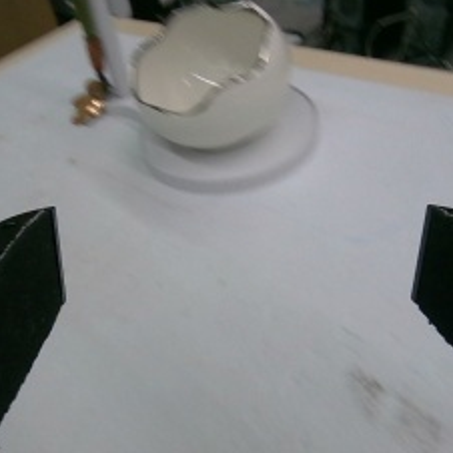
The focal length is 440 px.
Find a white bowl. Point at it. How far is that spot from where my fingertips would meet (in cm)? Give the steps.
Where the fingertips would meet: pixel (226, 237), depth ≈ 11.2 cm
White bowl: pixel (211, 67), depth ≈ 39.4 cm
Forward = object depth - fingertip depth = 39.4 - 11.2 = 28.2 cm
Right of the fingertips ≈ 0.9 cm
Down from the fingertips ≈ -13.8 cm
Distance = sqrt(forward^2 + right^2 + down^2) = sqrt(28.2^2 + 0.9^2 + (-13.8)^2) = 31.4 cm
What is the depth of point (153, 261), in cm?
32.2
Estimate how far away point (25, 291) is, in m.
0.079
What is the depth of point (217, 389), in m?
0.244
